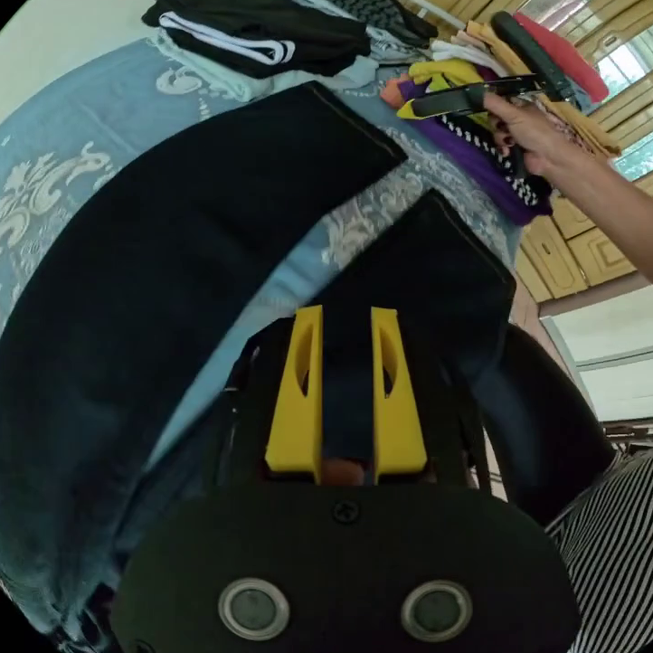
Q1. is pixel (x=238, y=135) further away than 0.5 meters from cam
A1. No

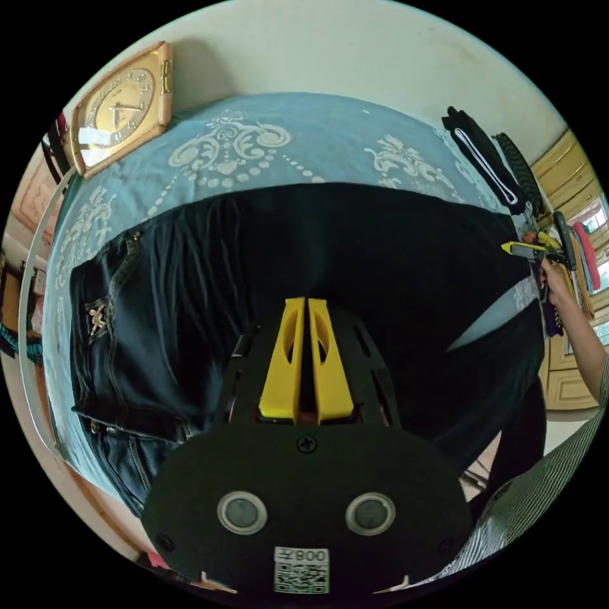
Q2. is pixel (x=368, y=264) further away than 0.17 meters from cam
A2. Yes

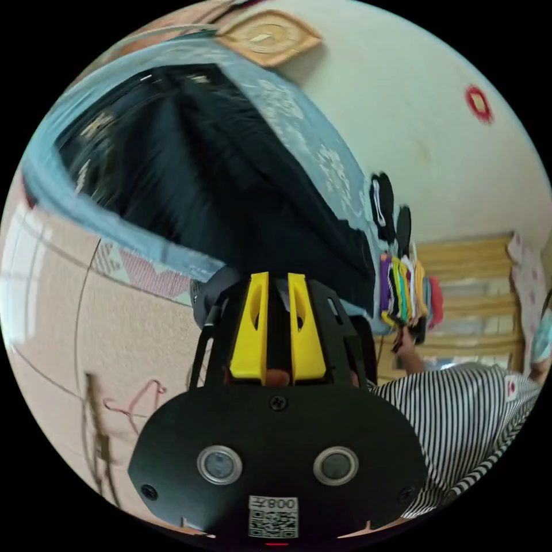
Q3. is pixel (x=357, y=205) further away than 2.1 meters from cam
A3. No

